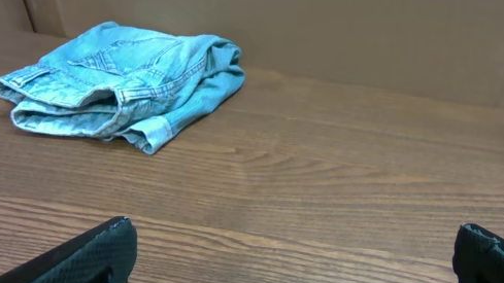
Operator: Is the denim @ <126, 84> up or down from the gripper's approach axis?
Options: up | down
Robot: down
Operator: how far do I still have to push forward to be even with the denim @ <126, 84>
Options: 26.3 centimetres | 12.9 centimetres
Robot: 26.3 centimetres
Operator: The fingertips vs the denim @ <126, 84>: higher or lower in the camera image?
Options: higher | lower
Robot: lower
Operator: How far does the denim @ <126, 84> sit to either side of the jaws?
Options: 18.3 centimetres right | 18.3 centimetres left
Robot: 18.3 centimetres left
